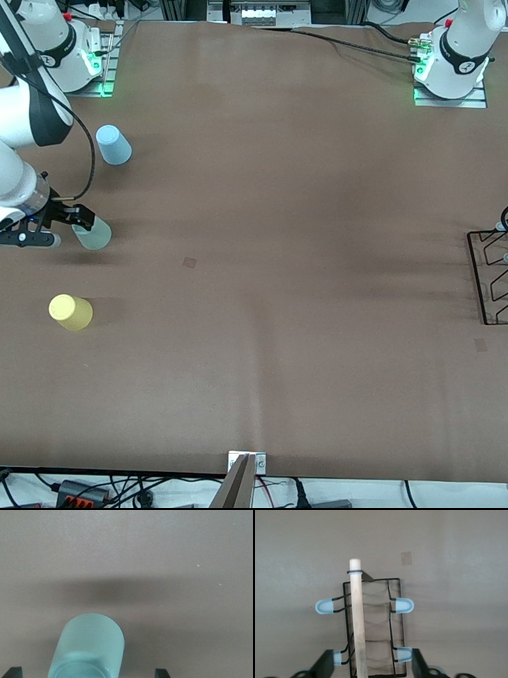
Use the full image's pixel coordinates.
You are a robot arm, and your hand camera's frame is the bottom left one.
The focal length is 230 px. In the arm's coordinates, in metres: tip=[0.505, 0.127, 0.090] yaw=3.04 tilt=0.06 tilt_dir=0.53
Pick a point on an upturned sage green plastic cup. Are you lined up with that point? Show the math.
Upturned sage green plastic cup: pixel (86, 670)
Spot straight below the gripper: (92, 666)
Gap right in the picture ≈ -0.005 m
Gap up in the picture ≈ -0.003 m
Picture right, in the arm's axes = (cos(yaw), sin(yaw)) = (cos(3.04), sin(3.04)) = (-0.995, 0.101)
Picture up, in the arm's axes = (-sin(yaw), cos(yaw)) = (-0.101, -0.995)
Move = gap right × picture right + gap up × picture up = -0.005 × (-0.995, 0.101) + (-0.003) × (-0.101, -0.995) = (0.005, 0.002) m
Goal = tip + move = (0.505, 0.127) + (0.005, 0.002) = (0.510, 0.129) m
Length of the move = √(0.005² + 0.002²) = 0.005 m
Lined up (within 0.02 m)? 0.005 < 0.02, so yes
